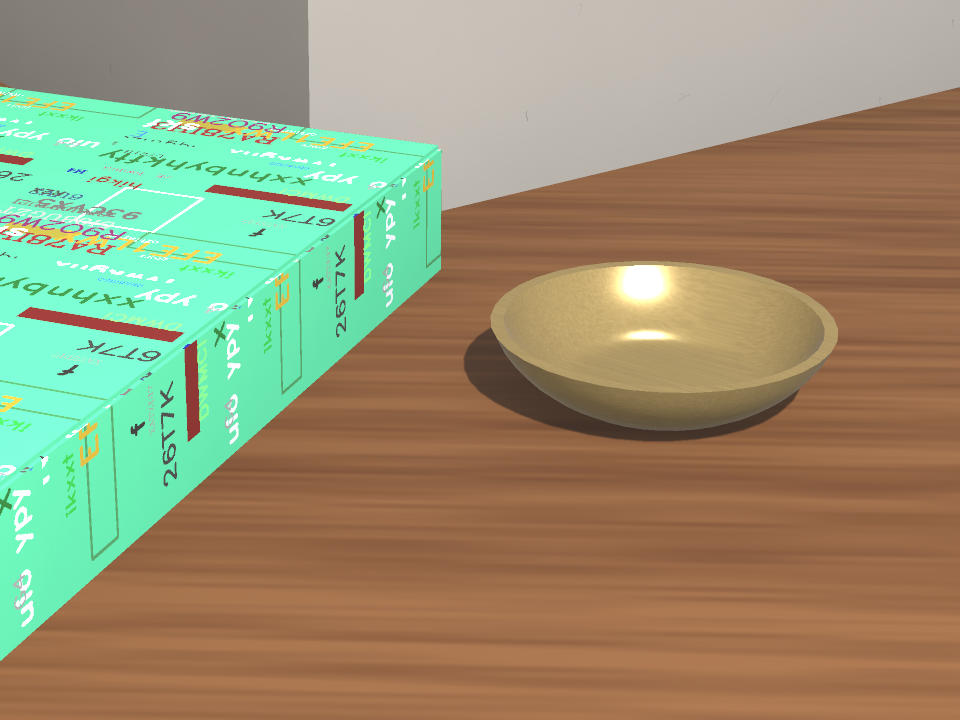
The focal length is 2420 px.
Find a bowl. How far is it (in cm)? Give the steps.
Pixel: (663, 341)
Endpoints: (501, 346), (834, 346)
Size in the image = 834 - 501 = 333 px
Real size ~ 7.3 cm
Distance = focal length * real size / size in the image = 2420 * 7.3 / 333 = 53.1 cm
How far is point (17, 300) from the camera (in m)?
0.510
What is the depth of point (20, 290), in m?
0.516
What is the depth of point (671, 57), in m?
0.699
